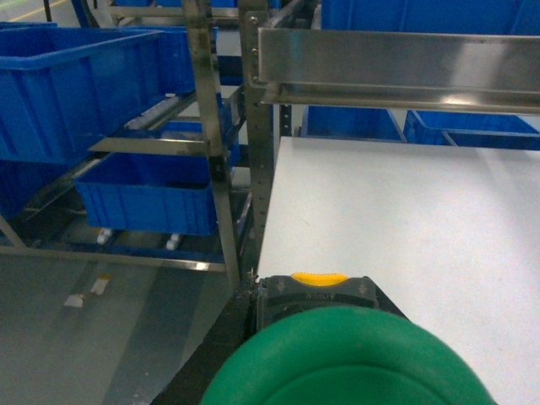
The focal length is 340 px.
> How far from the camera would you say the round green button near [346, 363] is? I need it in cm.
6.5cm.
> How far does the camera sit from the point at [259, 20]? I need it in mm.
568mm.
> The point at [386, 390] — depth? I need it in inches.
2.8in.
